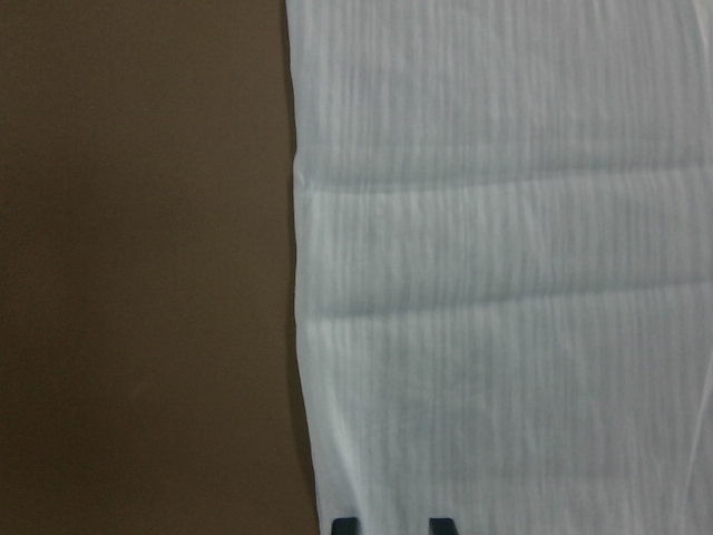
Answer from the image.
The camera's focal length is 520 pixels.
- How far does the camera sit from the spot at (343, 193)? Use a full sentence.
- In camera coordinates, the spot at (343, 193) has a depth of 0.180 m.
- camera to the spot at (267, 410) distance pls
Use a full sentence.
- The image puts the spot at (267, 410) at a depth of 0.170 m.
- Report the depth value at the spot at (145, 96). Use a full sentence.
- Relative to the camera, the spot at (145, 96) sits at a depth of 0.181 m.
